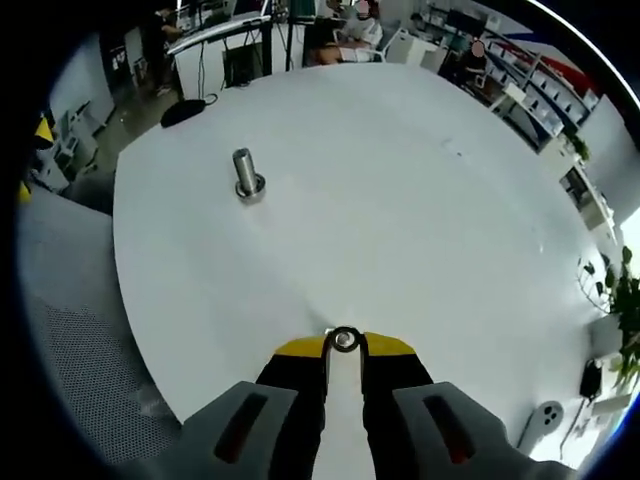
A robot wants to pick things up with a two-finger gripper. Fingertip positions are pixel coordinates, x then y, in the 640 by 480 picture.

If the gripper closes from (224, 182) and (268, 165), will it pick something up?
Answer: Yes

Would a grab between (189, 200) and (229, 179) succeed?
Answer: No

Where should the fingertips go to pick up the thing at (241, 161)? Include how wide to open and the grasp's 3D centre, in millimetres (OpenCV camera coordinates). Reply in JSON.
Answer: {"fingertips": [[225, 171], [270, 177]], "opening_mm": 57, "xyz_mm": [-94, -71, 204]}

